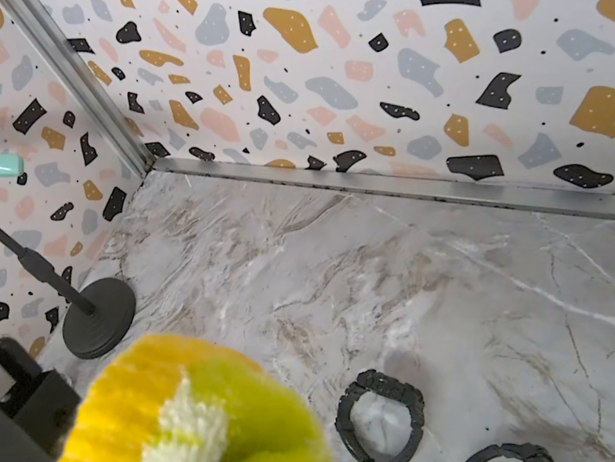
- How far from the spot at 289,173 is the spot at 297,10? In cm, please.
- Around 21.8 cm.
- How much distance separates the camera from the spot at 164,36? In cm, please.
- Around 65.8 cm.
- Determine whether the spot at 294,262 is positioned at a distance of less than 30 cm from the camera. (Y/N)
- N.
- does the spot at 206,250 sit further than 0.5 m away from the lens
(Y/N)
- Y.
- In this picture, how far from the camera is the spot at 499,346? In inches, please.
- Around 19.7 in.
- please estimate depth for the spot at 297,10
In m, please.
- Around 0.561 m.
